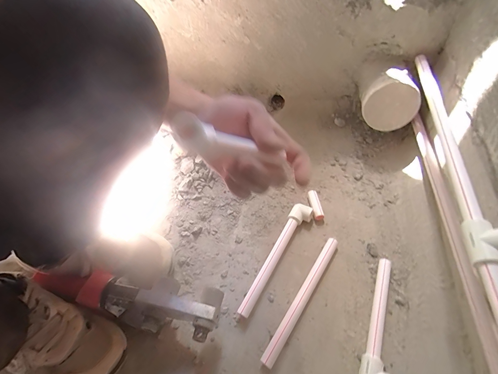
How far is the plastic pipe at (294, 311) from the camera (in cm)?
46.4
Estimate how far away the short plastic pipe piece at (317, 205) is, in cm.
57.3
